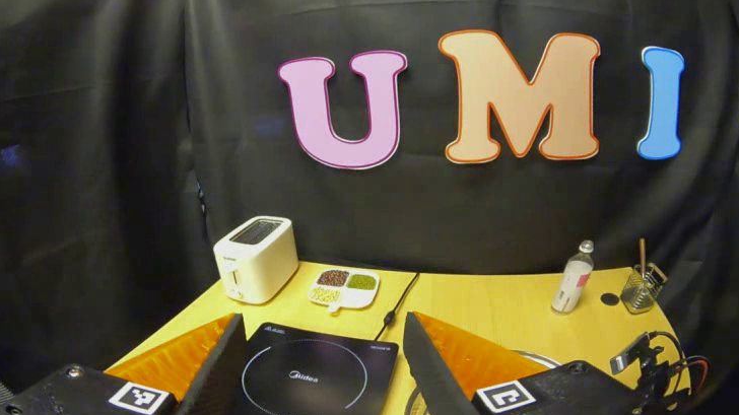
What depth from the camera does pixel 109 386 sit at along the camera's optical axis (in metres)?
0.059

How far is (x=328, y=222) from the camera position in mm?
797

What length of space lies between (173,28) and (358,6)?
21.03 inches

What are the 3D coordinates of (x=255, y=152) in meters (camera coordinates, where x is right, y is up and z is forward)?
(-0.284, 0.153, 0.761)

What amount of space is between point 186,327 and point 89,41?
776mm

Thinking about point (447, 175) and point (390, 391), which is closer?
point (390, 391)

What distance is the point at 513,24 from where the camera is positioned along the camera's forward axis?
485 millimetres

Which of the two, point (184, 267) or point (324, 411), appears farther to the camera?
point (184, 267)

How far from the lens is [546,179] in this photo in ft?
2.009

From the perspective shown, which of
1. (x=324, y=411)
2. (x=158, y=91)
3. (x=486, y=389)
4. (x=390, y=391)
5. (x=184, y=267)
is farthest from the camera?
(x=184, y=267)

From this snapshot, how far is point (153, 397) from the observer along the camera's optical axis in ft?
0.205

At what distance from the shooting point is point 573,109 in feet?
1.726

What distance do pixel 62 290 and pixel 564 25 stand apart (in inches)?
48.80

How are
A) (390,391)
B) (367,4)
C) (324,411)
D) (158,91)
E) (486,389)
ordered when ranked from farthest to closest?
(158,91) → (367,4) → (390,391) → (324,411) → (486,389)

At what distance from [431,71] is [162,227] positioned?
2.564 feet

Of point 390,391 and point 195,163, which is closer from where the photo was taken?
point 390,391

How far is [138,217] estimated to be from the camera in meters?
0.656

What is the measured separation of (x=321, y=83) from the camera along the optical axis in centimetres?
63.7

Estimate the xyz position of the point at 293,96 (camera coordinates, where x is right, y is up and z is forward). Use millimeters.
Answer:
(-164, 278, 665)

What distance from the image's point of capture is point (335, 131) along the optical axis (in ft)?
2.263

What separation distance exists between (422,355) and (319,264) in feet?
2.425

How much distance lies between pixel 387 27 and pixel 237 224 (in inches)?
27.95

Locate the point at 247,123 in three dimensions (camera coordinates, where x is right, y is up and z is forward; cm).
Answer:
(-29.9, 23.4, 73.0)
